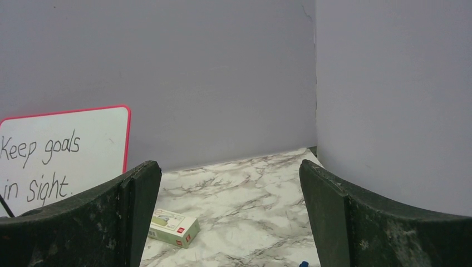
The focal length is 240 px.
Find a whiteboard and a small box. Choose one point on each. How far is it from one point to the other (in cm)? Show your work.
Whiteboard: pixel (64, 147), depth ≈ 58.3 cm
Small box: pixel (174, 228), depth ≈ 49.8 cm
Offset across the image ≈ 33.3 cm
Depth offset = 58.3 − 49.8 = 8.5 cm
Straight-line distance = √(offset across the image² + depth offset²) = √(33.3² + 8.5²) = 34.4 cm
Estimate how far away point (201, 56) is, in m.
0.652
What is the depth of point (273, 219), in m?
0.532
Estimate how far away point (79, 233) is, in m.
0.071
